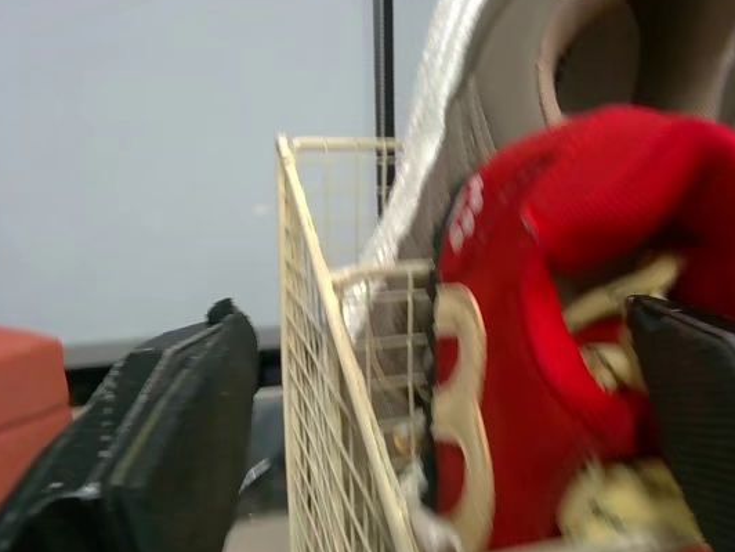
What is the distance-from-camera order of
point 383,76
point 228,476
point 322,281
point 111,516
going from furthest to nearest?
point 383,76, point 322,281, point 228,476, point 111,516

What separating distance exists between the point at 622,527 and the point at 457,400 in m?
0.04

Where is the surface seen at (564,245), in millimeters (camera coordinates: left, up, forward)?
(-33, 5, 90)

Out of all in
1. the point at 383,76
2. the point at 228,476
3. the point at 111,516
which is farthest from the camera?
the point at 383,76

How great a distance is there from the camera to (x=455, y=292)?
0.343 ft

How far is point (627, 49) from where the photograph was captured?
6.51 inches

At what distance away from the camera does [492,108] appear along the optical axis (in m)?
0.15

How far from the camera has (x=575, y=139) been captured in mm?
91

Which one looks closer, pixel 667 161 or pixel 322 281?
pixel 667 161

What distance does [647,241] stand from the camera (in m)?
0.10

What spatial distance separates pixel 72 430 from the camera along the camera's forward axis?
62 mm

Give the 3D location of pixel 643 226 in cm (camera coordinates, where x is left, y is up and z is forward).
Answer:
(-4.6, 0.8, 8.8)

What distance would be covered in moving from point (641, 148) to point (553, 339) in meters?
0.03

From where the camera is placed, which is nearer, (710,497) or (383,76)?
(710,497)

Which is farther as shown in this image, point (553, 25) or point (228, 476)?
point (553, 25)

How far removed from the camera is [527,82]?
145 mm

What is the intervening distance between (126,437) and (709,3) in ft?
0.57

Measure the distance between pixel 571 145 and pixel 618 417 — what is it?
0.05 m

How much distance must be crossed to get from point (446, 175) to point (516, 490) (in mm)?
87

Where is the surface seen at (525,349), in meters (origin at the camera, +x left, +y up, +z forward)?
(-0.027, -0.012, 0.090)

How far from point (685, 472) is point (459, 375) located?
41 mm

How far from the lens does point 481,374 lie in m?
0.10

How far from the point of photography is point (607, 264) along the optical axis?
0.10 metres
